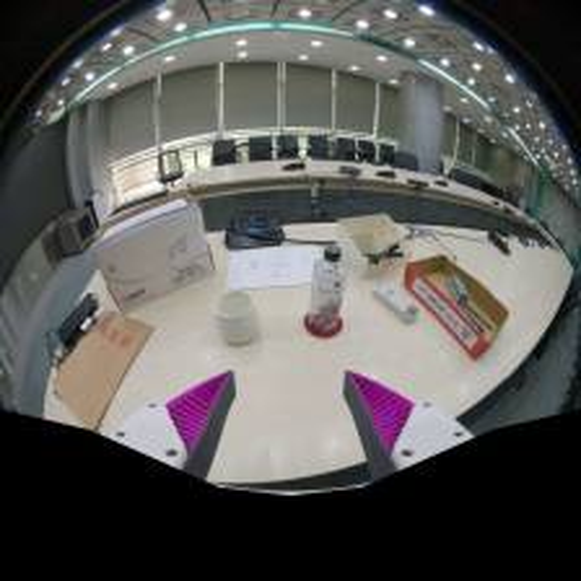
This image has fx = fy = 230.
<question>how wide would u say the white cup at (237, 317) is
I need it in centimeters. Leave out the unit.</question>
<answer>8.3</answer>
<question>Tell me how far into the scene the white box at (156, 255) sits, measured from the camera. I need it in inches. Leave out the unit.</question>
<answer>19.7</answer>
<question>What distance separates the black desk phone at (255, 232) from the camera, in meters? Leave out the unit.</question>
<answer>0.771</answer>
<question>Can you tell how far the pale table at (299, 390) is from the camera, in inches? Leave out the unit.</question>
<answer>15.5</answer>
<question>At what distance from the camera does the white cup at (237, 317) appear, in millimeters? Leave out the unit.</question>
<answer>419</answer>
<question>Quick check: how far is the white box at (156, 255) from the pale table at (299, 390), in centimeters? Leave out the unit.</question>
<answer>46.5</answer>
